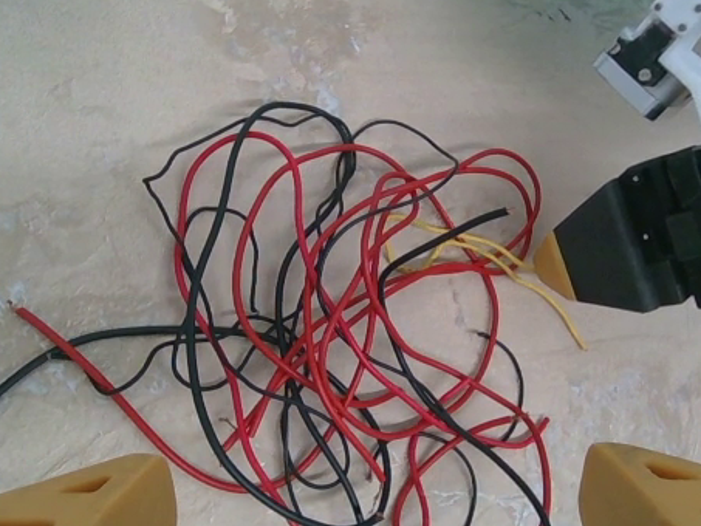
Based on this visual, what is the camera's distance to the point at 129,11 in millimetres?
279

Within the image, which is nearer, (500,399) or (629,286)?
(629,286)

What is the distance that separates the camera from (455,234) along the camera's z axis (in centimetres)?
31.7

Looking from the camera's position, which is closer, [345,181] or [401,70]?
[345,181]

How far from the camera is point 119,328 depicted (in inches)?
9.33

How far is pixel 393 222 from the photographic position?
305mm

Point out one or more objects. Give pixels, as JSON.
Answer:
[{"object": "thin yellow cable", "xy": [474, 249]}, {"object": "cables", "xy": [342, 367]}]

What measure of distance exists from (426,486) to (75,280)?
6.89 inches

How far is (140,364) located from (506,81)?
0.897 ft

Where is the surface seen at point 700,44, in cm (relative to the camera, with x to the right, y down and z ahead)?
(29.3, -18.3, 49.0)

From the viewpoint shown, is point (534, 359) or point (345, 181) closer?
point (345, 181)

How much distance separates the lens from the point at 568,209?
14.38 inches

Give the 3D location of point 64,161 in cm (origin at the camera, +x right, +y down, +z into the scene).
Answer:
(-11.7, -4.2, 24.8)

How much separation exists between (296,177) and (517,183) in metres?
0.150

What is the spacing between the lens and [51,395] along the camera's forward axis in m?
0.223

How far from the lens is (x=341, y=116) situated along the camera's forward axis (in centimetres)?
31.3

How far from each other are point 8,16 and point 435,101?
21.4 cm

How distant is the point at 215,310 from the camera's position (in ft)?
0.845
